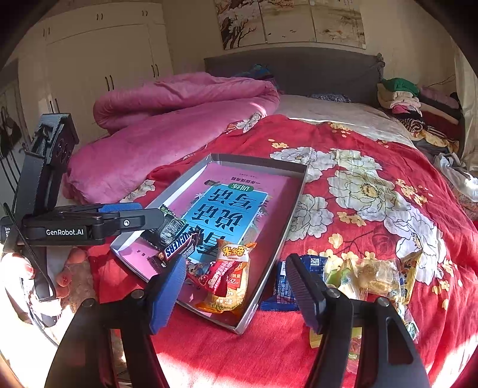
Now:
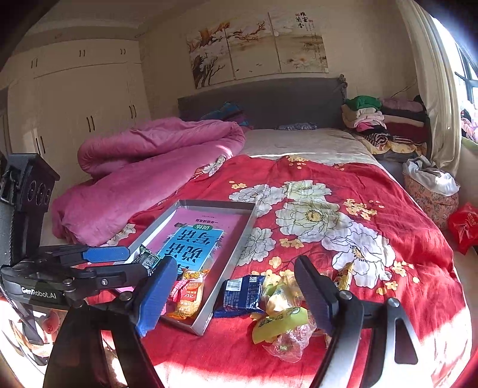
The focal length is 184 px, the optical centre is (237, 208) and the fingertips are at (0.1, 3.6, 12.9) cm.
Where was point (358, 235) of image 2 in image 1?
[417, 221]
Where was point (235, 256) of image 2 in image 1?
[288, 227]
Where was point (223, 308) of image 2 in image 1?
[275, 299]
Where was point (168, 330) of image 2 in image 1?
[196, 325]
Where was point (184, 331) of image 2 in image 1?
[217, 326]
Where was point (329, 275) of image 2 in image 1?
[394, 264]
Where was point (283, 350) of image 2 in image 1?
[351, 359]
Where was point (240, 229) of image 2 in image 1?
[292, 194]
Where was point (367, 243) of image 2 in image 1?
[425, 233]
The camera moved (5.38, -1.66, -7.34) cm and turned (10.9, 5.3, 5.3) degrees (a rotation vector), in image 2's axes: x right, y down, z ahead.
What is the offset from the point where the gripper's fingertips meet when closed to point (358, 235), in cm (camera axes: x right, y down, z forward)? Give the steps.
In image 1: (417, 221)
Lens distortion: too large to triangulate
Estimated depth ≈ 28.3 cm
Right of the camera ≈ 22.3 cm
Down from the camera ≈ 4.8 cm
From the fingertips = (right, down, depth) - fingertips = (22.3, 4.8, 28.3) - (0.1, 3.6, 12.9) = (22.2, 1.2, 15.4) cm
If I closed now, would that point be between the fingertips? no
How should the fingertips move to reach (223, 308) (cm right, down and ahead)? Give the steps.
In image 1: (275, 299)
Lens distortion: too large to triangulate
Estimated depth ≈ 22.7 cm
Right of the camera ≈ -1.8 cm
Down from the camera ≈ 13.8 cm
From the fingertips = (right, down, depth) - fingertips = (-1.8, 13.8, 22.7) - (0.1, 3.6, 12.9) = (-1.9, 10.2, 9.8) cm
If I closed now, would that point be between the fingertips? no
